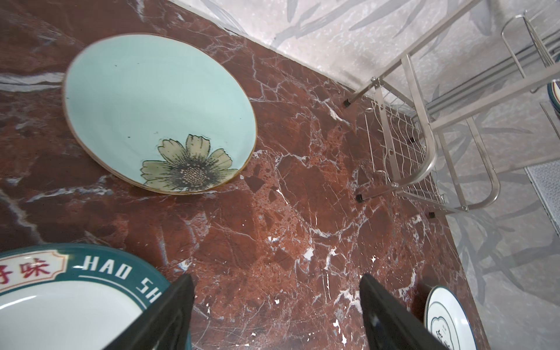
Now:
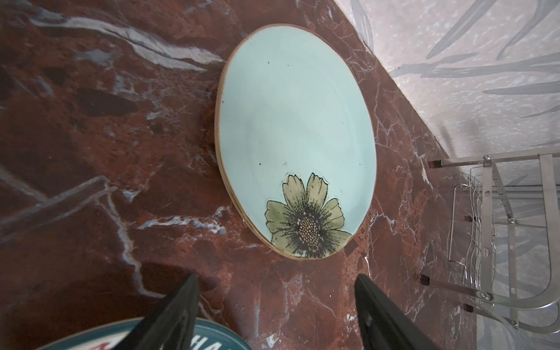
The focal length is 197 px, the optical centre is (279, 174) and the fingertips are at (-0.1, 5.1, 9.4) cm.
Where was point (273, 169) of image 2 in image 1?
[144, 138]
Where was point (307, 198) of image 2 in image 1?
[188, 153]
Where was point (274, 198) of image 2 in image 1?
[150, 158]
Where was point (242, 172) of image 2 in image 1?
[111, 146]
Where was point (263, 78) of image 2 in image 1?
[110, 78]
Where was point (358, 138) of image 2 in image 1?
[235, 100]
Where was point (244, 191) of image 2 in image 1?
[116, 158]
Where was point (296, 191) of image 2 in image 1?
[174, 150]
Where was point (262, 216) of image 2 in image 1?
[138, 171]
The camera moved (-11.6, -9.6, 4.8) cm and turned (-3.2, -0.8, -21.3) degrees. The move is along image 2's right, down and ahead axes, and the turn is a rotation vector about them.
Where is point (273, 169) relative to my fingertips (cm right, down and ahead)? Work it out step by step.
Match in image 1: (144, 138)
Lens distortion: small
Corrected for the turn = (144, 138) rotated by (3.2, 0.8, 21.3) degrees = (170, 80)
Disparity in x = 170 - 273 = -103 px
Pixels from centre = 170 - 279 = -109 px
Depth = (focal length * move right - pixels from centre * move ahead) / disparity = (197 * (-11.6) - (-109) * 4.8) / (-103) = (-2285.2 - (-523.2)) / (-103) = -1762 / (-103) = 17.1 cm
Right of the camera = (x - centre x) * depth / focal length = (273 - 279) * 17.1 / 197 = -0.5 cm
Down from the camera = (y - centre y) * depth / focal length = (169 - 174) * 17.1 / 197 = -0.4 cm
Offset = (right, down, depth) - fingertips = (-0.5, -0.4, 17.1) - (-0.1, 5.1, 9.4) = (-0.4, -5.5, 7.7) cm
Between the fingers? no
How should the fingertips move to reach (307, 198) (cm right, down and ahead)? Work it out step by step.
Match in image 1: (188, 153)
Lens distortion: small
Corrected for the turn = (188, 153) rotated by (3.2, 0.8, 21.3) degrees = (206, 111)
Disparity in x = 206 - 307 = -101 px
Pixels from centre = 206 - 279 = -73 px
Depth = (focal length * move right - pixels from centre * move ahead) / disparity = (197 * (-11.6) - (-73) * 4.8) / (-101) = (-2285.2 - (-350.4)) / (-101) = -1934.8 / (-101) = 19.2 cm
Right of the camera: about 2.8 cm
Down from the camera: about 2.2 cm
Offset = (right, down, depth) - fingertips = (2.8, 2.2, 19.2) - (-0.1, 5.1, 9.4) = (2.9, -2.9, 9.8) cm
Between the fingers? no
